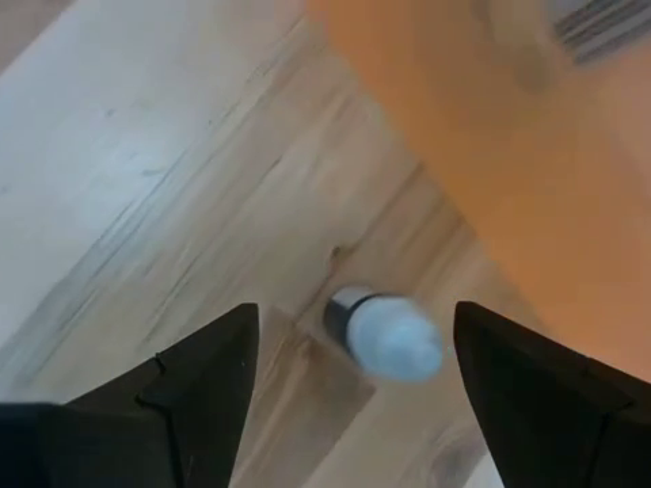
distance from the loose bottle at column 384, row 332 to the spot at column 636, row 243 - 125 mm.
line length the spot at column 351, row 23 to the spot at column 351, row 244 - 68 mm.
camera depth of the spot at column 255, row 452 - 128 mm.
